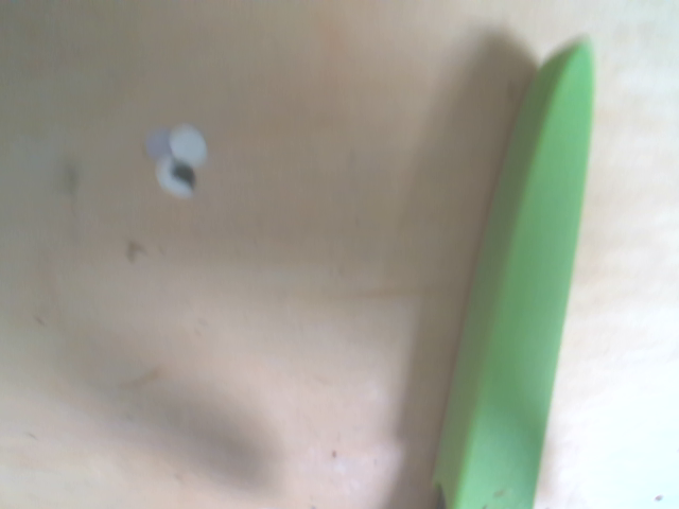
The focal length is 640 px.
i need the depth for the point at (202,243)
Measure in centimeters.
approximately 16.6 cm
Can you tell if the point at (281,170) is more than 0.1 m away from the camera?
yes
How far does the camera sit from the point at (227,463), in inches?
approximately 6.8 in
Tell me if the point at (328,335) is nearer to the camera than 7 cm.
no
